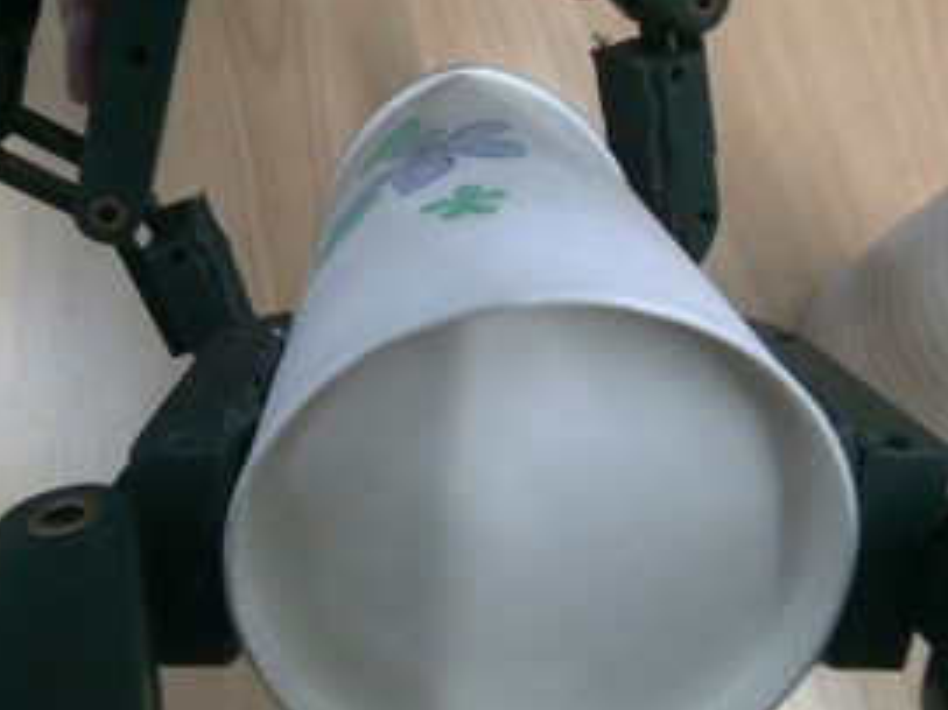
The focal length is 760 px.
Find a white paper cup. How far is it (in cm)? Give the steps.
Position in the image: (543, 515)
Edge pixels: (271, 405), (813, 405)
Apparent span = 813 - 271 = 542 px
Physical span: about 4.8 cm
Depth = focal length * physical span / apparent span = 760 * 4.8 / 542 = 6.7 cm
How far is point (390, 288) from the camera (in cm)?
6.8
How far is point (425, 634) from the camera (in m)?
0.076
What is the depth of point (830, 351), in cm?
20.2
